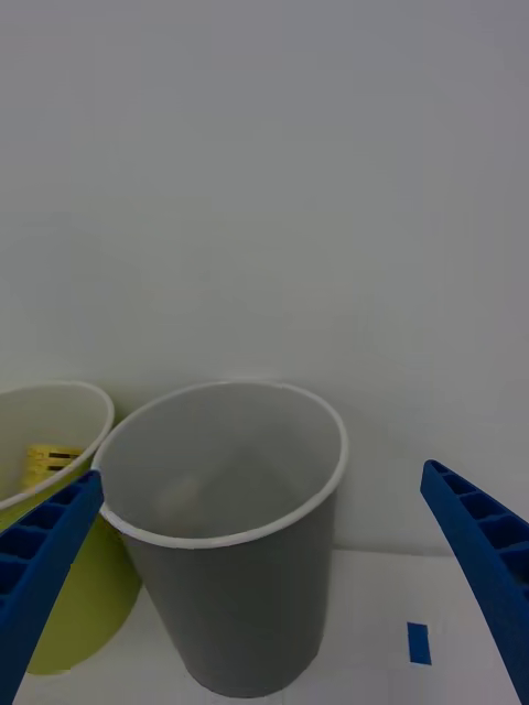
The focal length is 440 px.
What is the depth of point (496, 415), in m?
0.416
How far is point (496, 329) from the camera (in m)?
0.379
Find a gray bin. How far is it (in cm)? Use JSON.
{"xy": [237, 551], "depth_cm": 27.2}
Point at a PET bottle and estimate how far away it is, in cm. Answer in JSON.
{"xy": [45, 456], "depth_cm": 46.9}
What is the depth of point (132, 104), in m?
0.356
